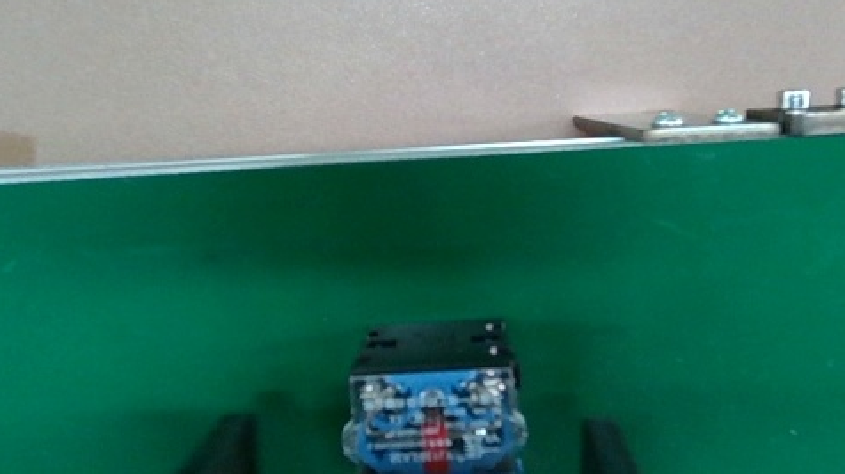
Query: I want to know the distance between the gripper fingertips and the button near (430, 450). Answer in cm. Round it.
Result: The gap is 4 centimeters.
